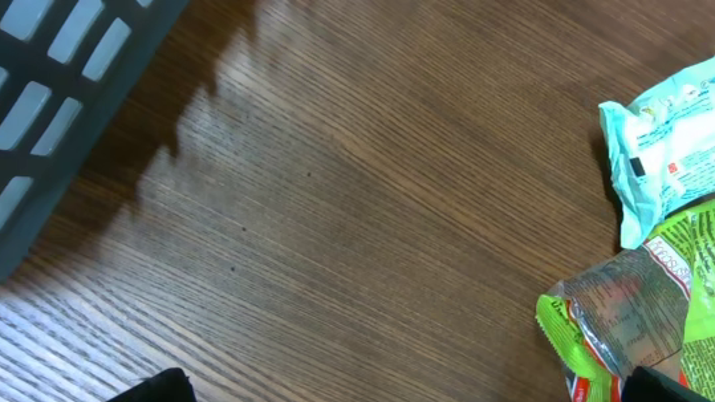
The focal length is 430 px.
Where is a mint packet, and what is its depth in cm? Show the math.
Pixel: (697, 139)
Endpoints: (654, 86), (710, 193)
Size in the image = √((710 − 654)² + (193 − 86)²) = 121 px
Physical size ≈ 6.7 cm
Depth = focal length × physical size ÷ size in the image = 430 × 6.7 ÷ 121 = 23.8 cm
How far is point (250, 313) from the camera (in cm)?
23.3
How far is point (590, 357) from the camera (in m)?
0.217
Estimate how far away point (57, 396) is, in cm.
22.2
